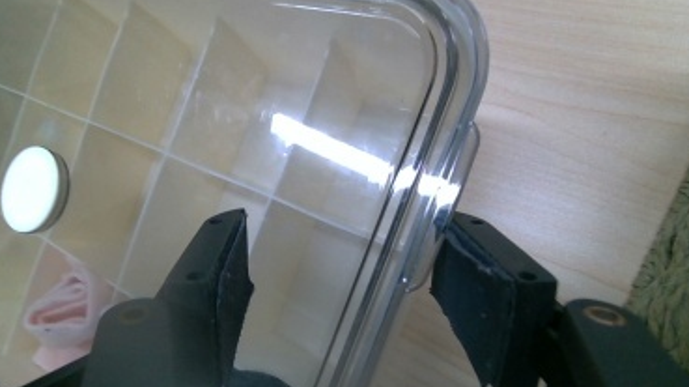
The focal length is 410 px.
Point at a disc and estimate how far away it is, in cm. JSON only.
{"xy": [34, 189], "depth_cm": 15.9}
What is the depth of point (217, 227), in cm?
9.4
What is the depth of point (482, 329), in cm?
8.3
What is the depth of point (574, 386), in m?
0.065
